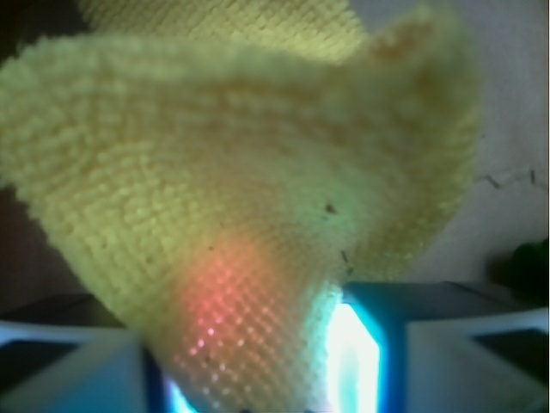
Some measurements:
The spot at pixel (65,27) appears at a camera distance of 7cm.
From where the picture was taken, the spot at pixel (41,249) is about 8cm away.
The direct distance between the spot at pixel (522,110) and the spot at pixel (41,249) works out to 14cm.
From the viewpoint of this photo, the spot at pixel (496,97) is 7cm away.
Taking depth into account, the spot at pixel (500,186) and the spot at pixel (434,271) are 3cm apart.
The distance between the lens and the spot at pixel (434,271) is 7cm.
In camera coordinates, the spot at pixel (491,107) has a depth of 7cm.
